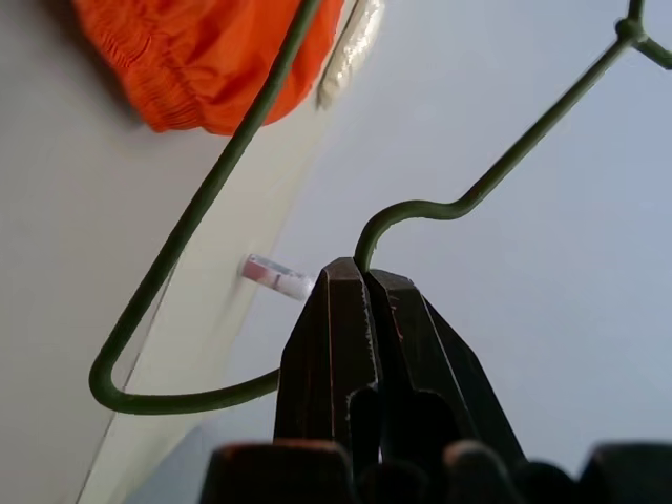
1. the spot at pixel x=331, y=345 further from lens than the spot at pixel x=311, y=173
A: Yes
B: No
B
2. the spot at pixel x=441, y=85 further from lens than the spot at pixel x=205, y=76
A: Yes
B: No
A
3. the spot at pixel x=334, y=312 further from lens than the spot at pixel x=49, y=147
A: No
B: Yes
A
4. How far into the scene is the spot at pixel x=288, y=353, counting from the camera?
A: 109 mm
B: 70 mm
B
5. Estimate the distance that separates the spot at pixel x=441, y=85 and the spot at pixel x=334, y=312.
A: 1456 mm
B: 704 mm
B
